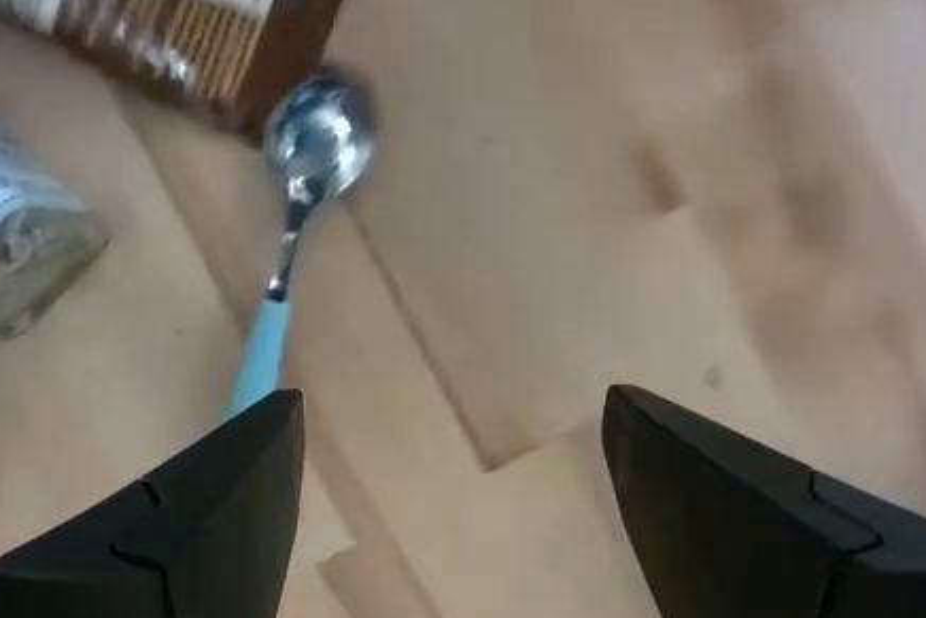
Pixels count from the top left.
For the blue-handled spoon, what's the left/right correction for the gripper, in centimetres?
3.4 cm left
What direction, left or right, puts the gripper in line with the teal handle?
left
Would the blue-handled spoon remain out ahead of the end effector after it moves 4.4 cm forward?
yes
